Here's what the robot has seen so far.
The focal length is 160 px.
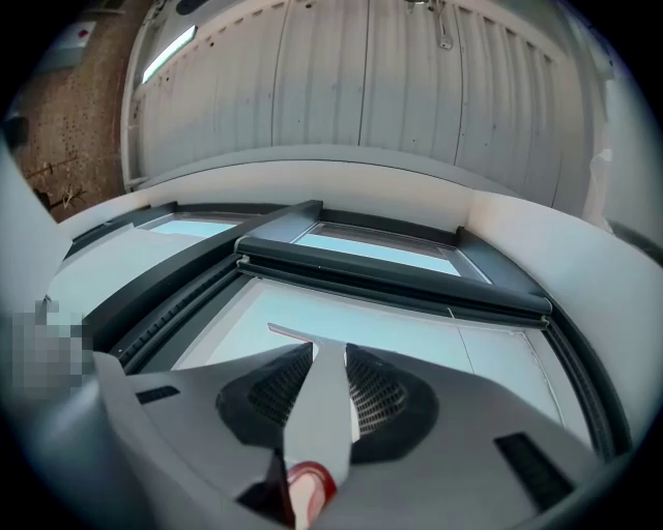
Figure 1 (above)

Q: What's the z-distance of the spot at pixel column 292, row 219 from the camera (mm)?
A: 592 mm
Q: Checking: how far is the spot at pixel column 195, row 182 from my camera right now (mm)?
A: 1097 mm
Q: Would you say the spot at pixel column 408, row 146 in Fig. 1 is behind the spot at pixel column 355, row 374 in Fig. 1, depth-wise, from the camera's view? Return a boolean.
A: true
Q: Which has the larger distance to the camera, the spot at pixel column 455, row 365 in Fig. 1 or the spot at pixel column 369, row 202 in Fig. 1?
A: the spot at pixel column 369, row 202 in Fig. 1
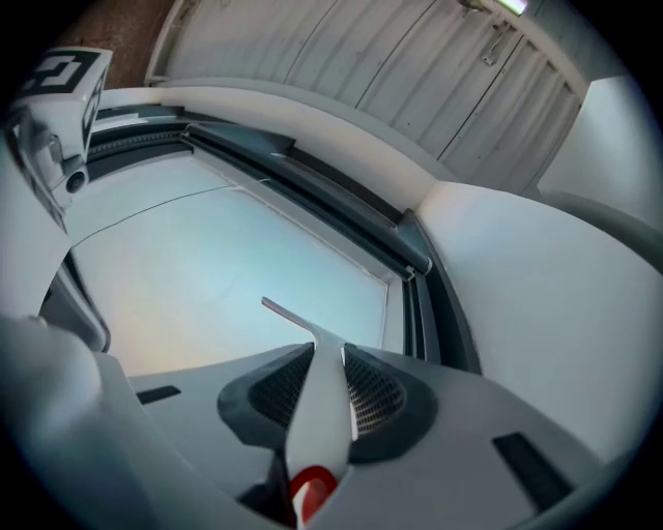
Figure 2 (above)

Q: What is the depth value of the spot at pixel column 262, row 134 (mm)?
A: 619 mm
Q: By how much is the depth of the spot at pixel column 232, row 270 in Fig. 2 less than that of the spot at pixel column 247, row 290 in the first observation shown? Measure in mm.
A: 131 mm
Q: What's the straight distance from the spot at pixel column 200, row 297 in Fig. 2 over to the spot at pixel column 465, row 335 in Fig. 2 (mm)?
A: 362 mm
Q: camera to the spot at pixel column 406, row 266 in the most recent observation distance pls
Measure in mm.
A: 311 mm
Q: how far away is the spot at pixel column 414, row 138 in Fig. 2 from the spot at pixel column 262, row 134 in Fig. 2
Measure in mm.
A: 1009 mm
